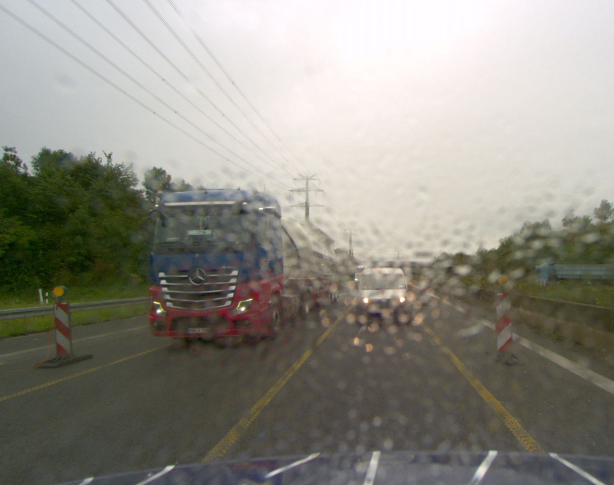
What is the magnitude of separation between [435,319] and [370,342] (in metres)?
4.32

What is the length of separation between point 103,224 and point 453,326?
4106 cm

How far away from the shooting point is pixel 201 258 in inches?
313

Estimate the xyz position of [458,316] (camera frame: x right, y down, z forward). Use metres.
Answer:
(5.75, 2.75, 11.92)

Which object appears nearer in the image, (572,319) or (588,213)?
(572,319)

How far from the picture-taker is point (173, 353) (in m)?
8.49

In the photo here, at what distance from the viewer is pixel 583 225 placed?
67.9m

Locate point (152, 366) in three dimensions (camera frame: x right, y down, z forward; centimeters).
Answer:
(-291, 247, 731)

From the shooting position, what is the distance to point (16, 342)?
38.2 ft

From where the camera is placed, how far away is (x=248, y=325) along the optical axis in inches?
302

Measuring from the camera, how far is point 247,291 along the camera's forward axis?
7.81m

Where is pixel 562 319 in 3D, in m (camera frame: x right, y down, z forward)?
(5.84, 1.71, 6.75)

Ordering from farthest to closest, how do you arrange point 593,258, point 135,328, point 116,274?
point 593,258 → point 116,274 → point 135,328

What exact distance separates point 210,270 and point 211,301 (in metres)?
0.67

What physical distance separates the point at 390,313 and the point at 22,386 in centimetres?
789

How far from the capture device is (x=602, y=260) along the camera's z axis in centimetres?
4719

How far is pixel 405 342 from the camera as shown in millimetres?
7884

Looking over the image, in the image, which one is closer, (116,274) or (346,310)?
(346,310)

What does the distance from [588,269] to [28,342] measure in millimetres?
55874

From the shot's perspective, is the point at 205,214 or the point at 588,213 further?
the point at 588,213

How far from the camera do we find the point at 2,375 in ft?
24.6

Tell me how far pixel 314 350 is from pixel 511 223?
16.2 feet

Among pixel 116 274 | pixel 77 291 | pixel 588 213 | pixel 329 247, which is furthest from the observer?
pixel 588 213
